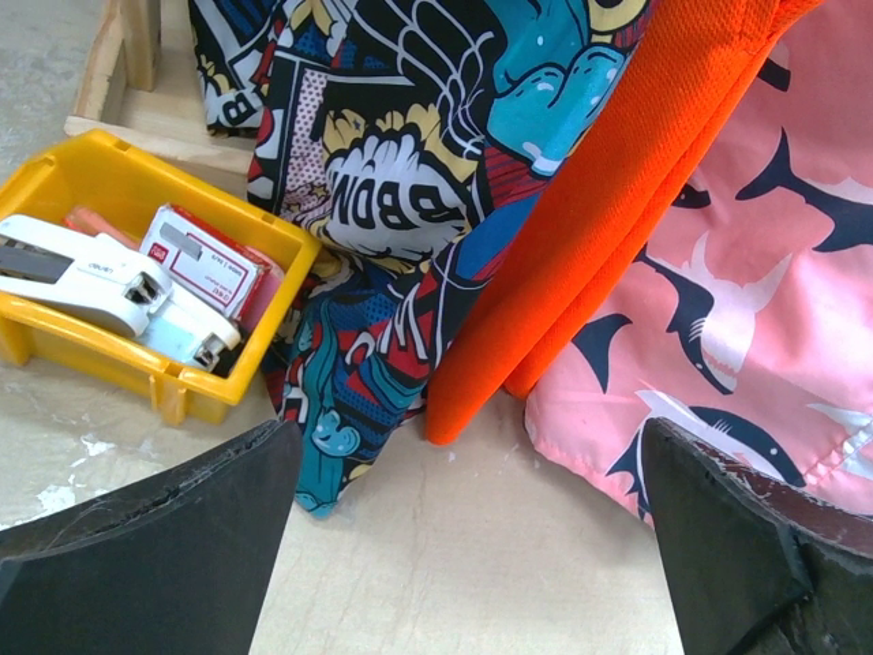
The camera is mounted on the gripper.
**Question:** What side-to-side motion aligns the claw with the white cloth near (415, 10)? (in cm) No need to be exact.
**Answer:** No white cloth in view

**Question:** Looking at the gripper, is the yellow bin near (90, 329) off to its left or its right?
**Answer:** Left

